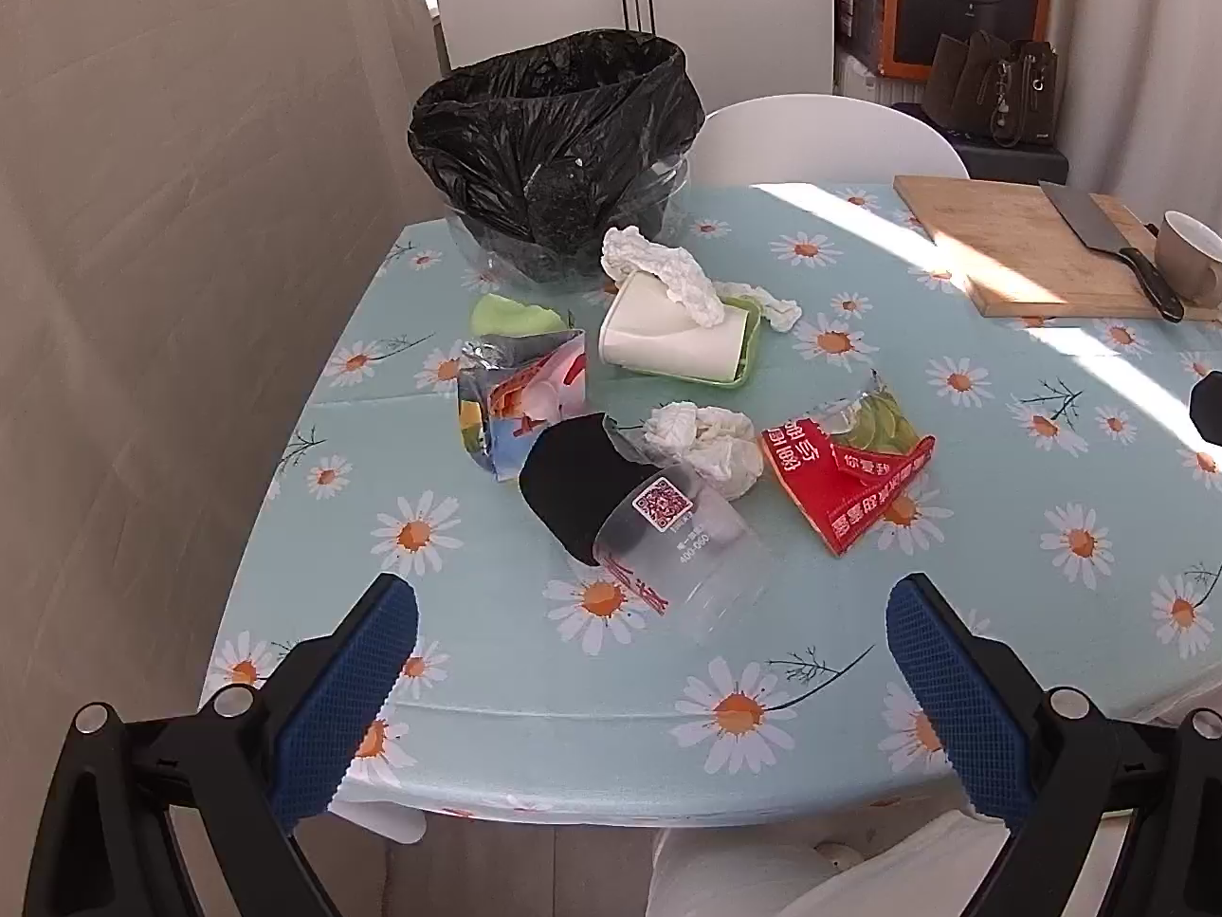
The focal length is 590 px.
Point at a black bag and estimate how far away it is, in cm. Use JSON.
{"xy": [556, 132], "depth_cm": 37.7}
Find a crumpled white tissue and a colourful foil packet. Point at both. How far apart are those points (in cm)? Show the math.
Crumpled white tissue: pixel (708, 445), depth ≈ 34.0 cm
Colourful foil packet: pixel (514, 397), depth ≈ 33.3 cm
Offset in the image plane ≈ 11.6 cm
Depth offset = 34.0 - 33.3 = 0.7 cm
Straight-line distance = sqrt(offset in the image plane^2 + depth offset^2) = sqrt(11.6^2 + 0.7^2) = 11.6 cm
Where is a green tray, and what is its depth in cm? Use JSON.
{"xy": [750, 356], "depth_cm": 40.0}
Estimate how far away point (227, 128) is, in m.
0.53
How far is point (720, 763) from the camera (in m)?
0.24
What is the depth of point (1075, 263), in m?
0.47
